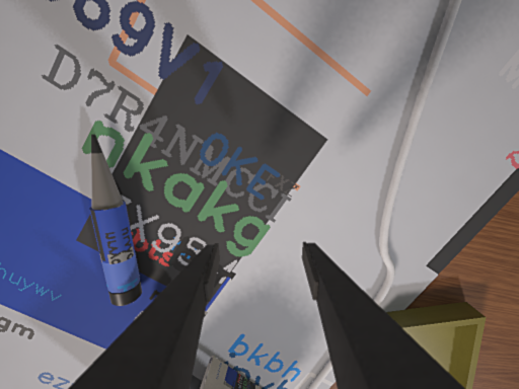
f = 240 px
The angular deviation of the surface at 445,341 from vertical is 90°.
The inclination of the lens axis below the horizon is 74°.
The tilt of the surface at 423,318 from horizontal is 90°.
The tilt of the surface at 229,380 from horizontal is 71°.
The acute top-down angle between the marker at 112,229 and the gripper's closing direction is 90°.
